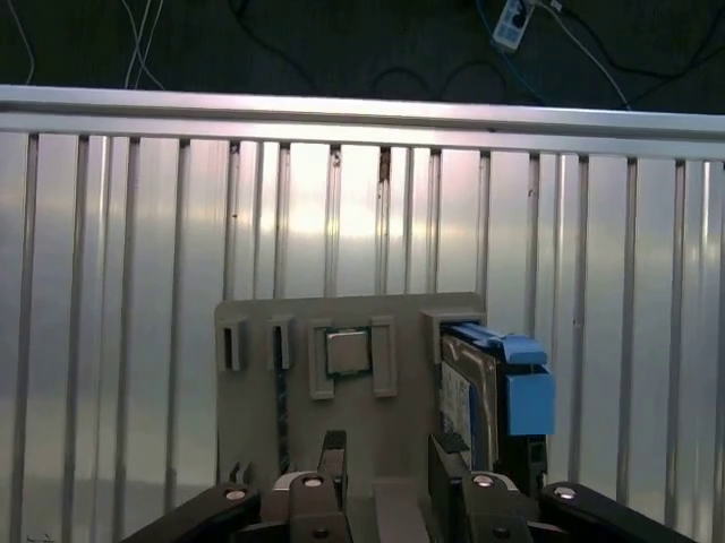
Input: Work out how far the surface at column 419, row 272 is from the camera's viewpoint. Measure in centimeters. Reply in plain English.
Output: I'd say 35 cm.
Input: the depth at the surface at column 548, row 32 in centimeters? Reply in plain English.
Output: Approximately 121 cm.
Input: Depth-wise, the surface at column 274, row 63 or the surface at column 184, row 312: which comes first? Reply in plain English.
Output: The surface at column 184, row 312 sits closer.
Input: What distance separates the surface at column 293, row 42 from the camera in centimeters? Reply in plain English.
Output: The depth is 120 cm.
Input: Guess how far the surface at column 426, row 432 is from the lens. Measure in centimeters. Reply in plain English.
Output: That's 34 cm.
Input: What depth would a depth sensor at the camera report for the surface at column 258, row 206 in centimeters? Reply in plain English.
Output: It's about 36 cm away.
